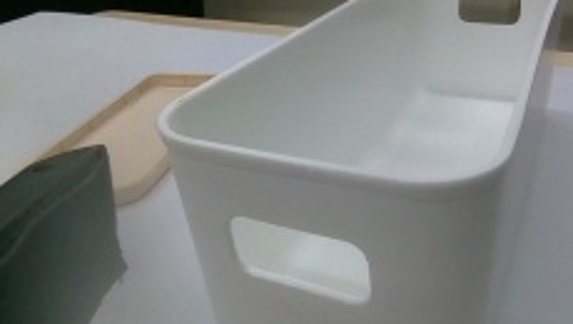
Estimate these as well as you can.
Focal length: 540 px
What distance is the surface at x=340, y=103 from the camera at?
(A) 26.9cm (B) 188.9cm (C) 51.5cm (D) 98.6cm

A

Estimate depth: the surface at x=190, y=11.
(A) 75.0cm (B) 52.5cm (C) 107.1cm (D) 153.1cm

D

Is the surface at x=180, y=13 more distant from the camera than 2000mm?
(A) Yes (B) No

B

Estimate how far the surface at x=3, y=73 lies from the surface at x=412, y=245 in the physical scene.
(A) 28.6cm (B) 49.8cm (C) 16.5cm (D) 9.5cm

B

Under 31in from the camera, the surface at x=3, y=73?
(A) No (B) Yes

B

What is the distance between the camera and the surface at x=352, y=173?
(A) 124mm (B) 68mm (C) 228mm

A

